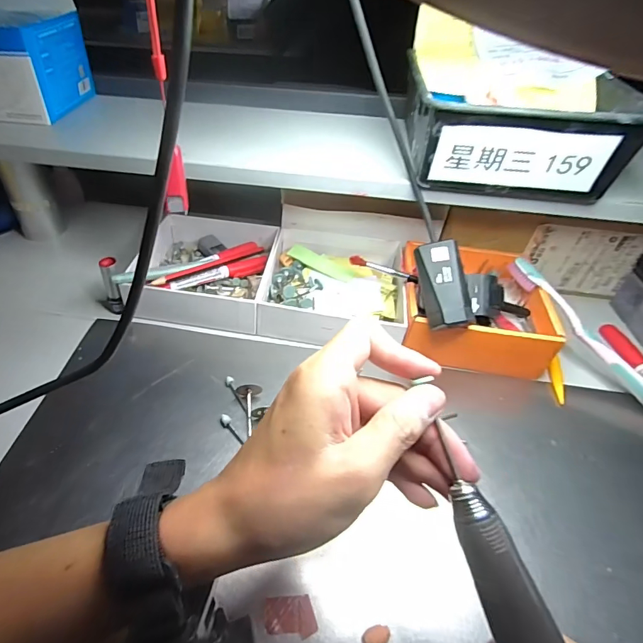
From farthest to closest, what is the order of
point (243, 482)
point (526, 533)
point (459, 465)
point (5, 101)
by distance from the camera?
point (5, 101) > point (526, 533) > point (459, 465) > point (243, 482)

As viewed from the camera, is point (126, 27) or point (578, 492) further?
point (126, 27)

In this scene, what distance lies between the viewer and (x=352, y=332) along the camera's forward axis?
19.7 cm

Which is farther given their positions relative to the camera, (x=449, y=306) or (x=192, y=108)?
(x=192, y=108)

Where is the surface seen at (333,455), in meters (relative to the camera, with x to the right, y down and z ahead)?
(0.004, 0.055, 0.176)

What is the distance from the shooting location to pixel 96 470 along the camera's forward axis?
28.1cm

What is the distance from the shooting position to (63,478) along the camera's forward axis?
0.27m

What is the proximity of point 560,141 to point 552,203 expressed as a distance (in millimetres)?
56

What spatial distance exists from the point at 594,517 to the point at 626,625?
0.06 meters

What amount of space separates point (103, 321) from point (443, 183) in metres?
0.33

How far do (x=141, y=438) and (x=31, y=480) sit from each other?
76mm

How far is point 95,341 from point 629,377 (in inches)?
17.88

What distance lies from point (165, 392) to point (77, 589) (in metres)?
0.18

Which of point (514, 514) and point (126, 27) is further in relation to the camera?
point (126, 27)

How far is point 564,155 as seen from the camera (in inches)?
12.17

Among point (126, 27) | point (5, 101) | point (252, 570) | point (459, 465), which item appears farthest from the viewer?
point (126, 27)

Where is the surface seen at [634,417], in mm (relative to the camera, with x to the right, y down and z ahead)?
(246, 76, 376)

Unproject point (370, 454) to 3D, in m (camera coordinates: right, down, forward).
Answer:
(0.019, 0.054, 0.177)

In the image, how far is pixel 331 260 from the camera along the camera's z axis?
1.485 feet

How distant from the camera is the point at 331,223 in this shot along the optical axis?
467mm

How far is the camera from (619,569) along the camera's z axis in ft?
0.93

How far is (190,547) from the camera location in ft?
0.53

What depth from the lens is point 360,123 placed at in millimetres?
430
